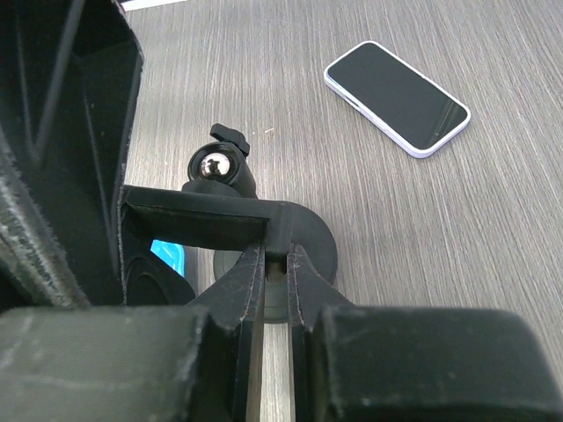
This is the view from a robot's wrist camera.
(1) what is distance of the polished metal ball near (211, 167) to the camera
Solution: Depth: 17.5cm.
(2) what is distance of the flat phone near (398, 96) to the camera
Solution: Depth: 35.6cm.
(3) what is distance of the grey wood-grain table near (457, 255) to the camera
Solution: Depth: 29.7cm.
(4) what is distance of the matt black plastic phone stand near (198, 220) to the camera
Solution: Depth: 13.9cm.
(5) what is distance of pixel (76, 153) to the camera
Solution: Depth: 7.8cm.
(6) what is distance of pixel (95, 61) to the camera
Solution: Depth: 9.4cm.
(7) Tell me the distance from the viewpoint to pixel (487, 55).
Solution: Close to 37.3cm.
